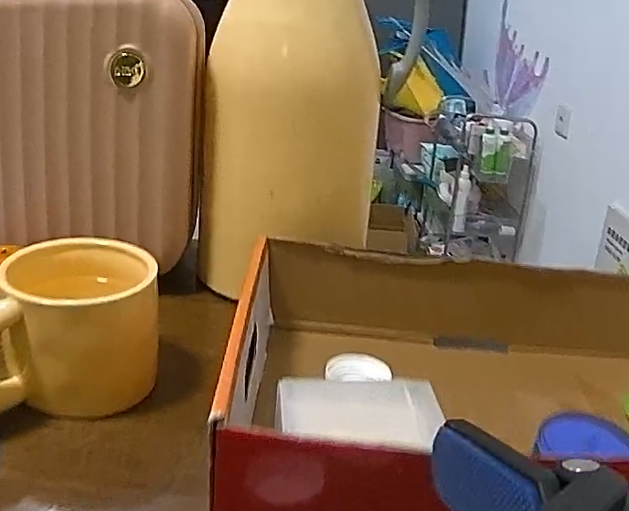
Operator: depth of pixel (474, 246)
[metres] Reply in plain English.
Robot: 2.203 metres from the camera.
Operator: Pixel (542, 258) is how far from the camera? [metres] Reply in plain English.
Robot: About 1.957 metres.
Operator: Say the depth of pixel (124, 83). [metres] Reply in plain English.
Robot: Roughly 0.458 metres.
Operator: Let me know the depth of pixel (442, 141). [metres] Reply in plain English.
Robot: Roughly 2.332 metres.
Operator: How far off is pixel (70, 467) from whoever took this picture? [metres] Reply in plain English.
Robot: 0.325 metres or so.
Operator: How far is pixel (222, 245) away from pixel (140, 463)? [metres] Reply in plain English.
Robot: I'd say 0.220 metres.
